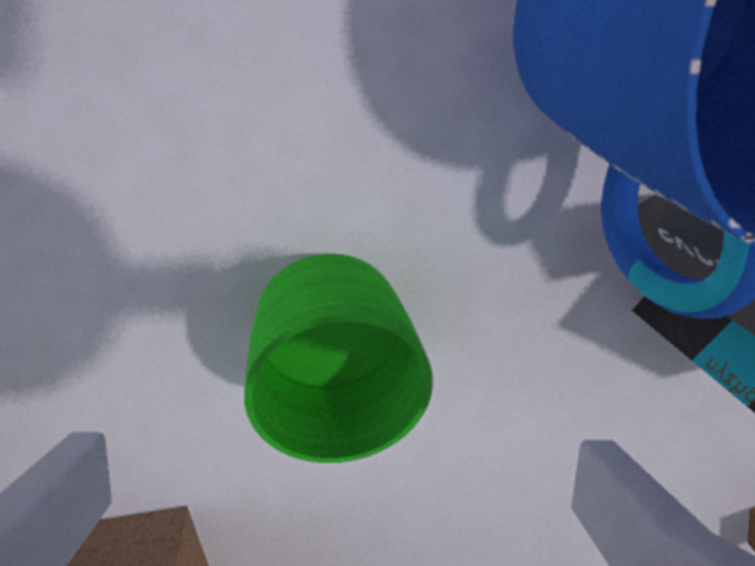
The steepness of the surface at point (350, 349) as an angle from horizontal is 0°.
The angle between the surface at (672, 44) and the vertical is 1°.
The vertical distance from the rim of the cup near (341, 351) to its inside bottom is 0.03 meters.
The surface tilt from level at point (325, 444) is 90°.
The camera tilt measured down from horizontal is 60°.
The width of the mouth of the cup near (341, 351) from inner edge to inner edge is 0.05 meters.
